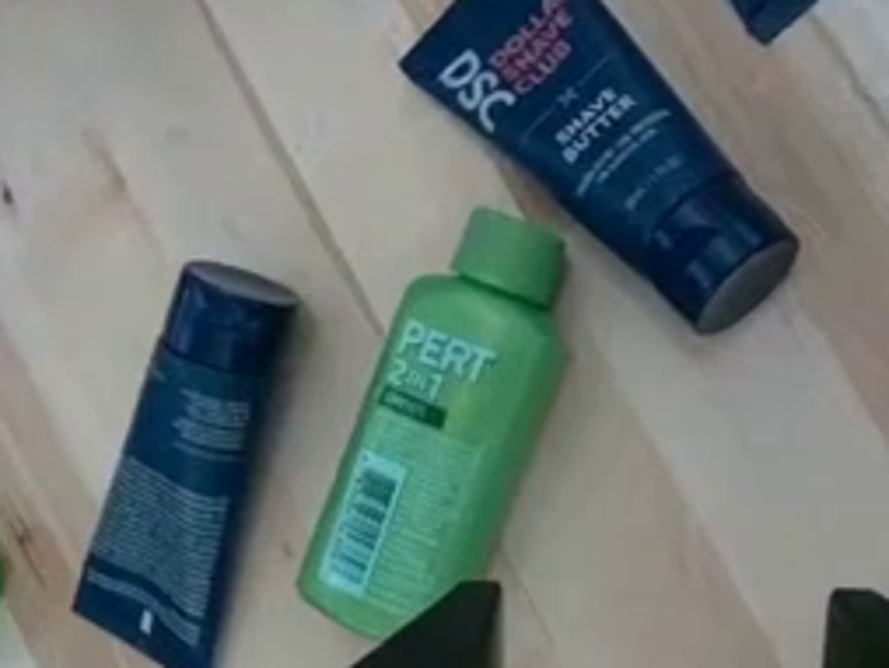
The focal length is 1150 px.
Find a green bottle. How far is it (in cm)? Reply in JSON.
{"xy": [467, 379], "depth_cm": 24.6}
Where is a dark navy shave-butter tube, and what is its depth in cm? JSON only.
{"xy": [173, 526], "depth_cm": 27.7}
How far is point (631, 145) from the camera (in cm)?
23.6
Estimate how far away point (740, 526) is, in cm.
25.4
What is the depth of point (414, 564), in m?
0.249
